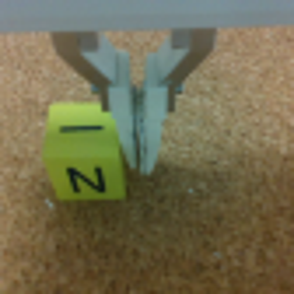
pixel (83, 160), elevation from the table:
34 mm
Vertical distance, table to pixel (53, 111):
39 mm
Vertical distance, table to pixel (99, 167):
29 mm
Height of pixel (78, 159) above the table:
35 mm
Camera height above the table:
162 mm
